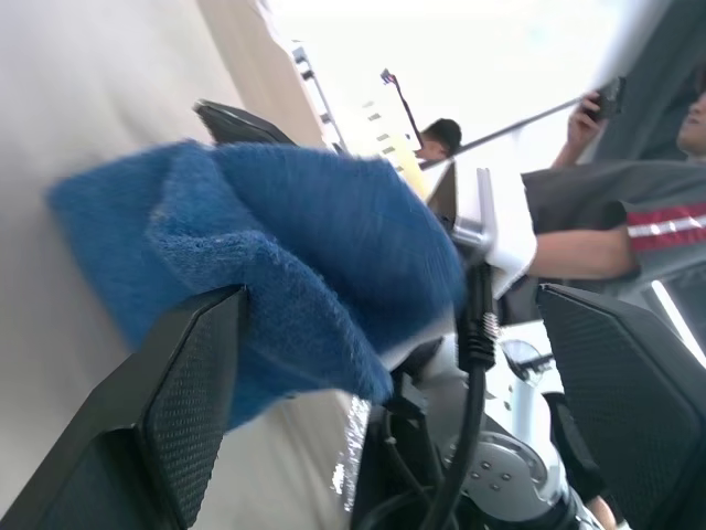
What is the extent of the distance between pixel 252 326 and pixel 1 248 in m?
0.06

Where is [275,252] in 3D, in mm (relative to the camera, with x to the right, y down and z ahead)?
(-18, -3, 98)

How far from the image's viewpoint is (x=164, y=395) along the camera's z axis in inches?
2.42

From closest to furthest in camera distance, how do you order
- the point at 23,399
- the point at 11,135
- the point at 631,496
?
1. the point at 631,496
2. the point at 23,399
3. the point at 11,135

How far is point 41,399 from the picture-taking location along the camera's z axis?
96mm

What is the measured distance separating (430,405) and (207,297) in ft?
0.53

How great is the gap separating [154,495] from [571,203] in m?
1.03

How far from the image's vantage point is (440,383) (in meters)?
0.21

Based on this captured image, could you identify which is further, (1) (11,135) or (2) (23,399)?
(1) (11,135)

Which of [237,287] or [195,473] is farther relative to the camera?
[237,287]

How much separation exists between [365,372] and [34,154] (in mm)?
109

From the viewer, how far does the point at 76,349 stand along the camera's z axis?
107 mm

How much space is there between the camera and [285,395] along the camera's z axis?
122 mm

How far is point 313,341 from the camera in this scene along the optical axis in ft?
0.34

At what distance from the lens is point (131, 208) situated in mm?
122

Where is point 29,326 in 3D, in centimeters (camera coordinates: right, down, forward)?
(-7.5, 1.4, 10.0)

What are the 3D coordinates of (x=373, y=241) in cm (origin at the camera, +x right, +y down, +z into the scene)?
(0.5, -0.6, 11.1)

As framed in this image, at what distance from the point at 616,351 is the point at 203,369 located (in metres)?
0.07

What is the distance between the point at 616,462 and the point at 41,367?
0.12 meters

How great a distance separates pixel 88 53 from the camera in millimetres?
166

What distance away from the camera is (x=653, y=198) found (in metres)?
0.87

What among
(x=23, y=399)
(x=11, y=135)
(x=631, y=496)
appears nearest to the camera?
(x=631, y=496)
